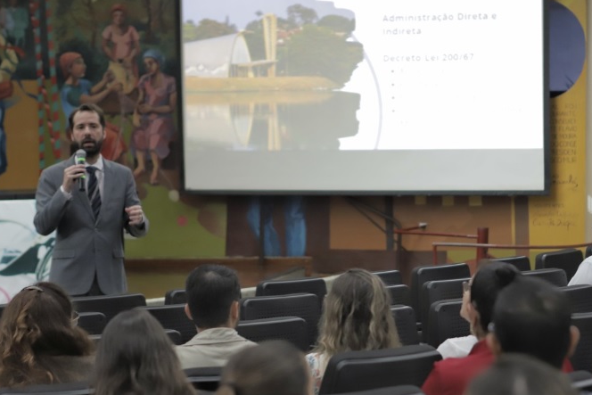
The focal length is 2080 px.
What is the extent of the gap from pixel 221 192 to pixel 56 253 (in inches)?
334

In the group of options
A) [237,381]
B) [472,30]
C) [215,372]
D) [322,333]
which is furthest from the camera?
[472,30]

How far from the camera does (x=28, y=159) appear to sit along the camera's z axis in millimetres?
20311

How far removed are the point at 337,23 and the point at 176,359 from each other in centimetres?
1412

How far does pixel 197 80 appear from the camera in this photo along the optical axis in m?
19.5

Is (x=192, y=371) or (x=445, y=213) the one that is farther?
(x=445, y=213)

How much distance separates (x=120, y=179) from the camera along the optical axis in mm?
11262

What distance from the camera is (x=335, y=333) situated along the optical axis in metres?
6.96

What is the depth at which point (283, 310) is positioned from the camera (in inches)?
371

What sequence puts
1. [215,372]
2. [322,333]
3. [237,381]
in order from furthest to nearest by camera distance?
[322,333], [215,372], [237,381]

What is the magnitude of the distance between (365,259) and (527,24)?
285 centimetres

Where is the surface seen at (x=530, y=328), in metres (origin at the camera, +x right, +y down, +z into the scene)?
(0.51, 0.29, 4.54)

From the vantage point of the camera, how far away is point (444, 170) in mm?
18929

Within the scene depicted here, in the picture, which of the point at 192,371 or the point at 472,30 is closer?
the point at 192,371

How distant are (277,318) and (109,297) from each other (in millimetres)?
1854

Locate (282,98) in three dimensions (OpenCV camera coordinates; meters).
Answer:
(-0.13, -0.92, 19.42)

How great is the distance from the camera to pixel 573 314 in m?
8.08

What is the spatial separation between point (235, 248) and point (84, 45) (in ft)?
7.99

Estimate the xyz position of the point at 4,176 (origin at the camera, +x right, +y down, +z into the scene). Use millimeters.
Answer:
(-2814, -207, 20242)

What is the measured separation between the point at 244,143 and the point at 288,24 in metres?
1.21

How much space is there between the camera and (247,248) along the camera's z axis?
2017 centimetres

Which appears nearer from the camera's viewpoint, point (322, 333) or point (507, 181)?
point (322, 333)

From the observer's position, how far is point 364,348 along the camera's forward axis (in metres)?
6.93
